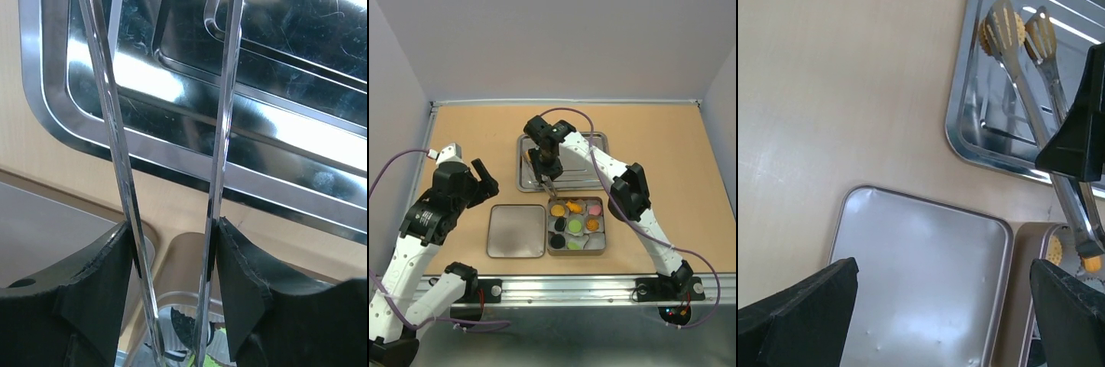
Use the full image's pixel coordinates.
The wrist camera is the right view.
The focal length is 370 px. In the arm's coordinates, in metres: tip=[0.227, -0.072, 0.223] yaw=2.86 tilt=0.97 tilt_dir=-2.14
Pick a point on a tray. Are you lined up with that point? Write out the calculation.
Tray: at (983, 118)
Where the gripper would land if lowered vertically: (865, 248)
Gap right in the image ~ 0.123 m
Gap up in the image ~ 0.137 m
Image right, in the arm's axes = (cos(yaw), sin(yaw)) = (cos(2.86), sin(2.86)) = (-0.961, 0.278)
Image up, in the arm's axes = (-sin(yaw), cos(yaw)) = (-0.278, -0.961)
Move = gap right * image right + gap up * image up = 0.123 * (-0.961, 0.278) + 0.137 * (-0.278, -0.961) = (-0.156, -0.097) m
New position = tip + move = (0.227, -0.072) + (-0.156, -0.097) = (0.071, -0.169) m
Length of the move = sqrt((-0.156)**2 + (-0.097)**2) = 0.184 m
Lined up (within 0.02 m)? 0.184 >= 0.02, so no
